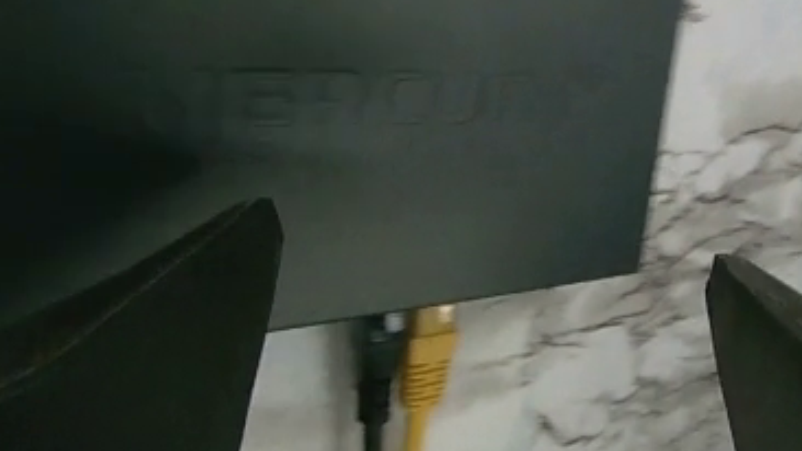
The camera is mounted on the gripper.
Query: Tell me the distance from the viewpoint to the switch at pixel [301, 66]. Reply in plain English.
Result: The distance between the lens and the switch at pixel [301, 66] is 16.7 cm.
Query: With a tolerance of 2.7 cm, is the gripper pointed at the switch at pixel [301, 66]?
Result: No
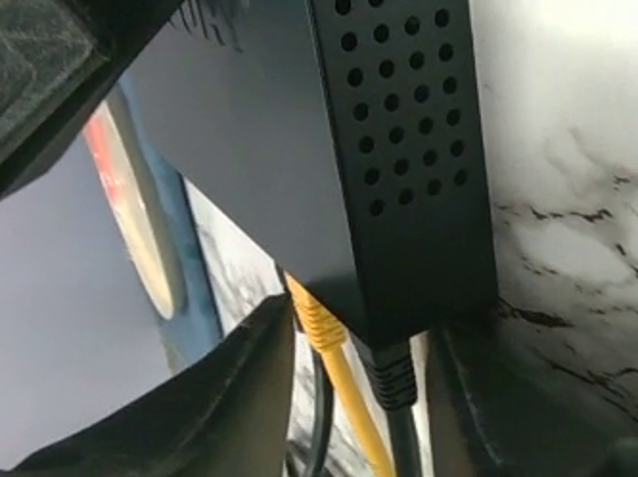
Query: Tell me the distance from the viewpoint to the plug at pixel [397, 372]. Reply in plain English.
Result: The distance between the lens and the plug at pixel [397, 372] is 14.1 cm.
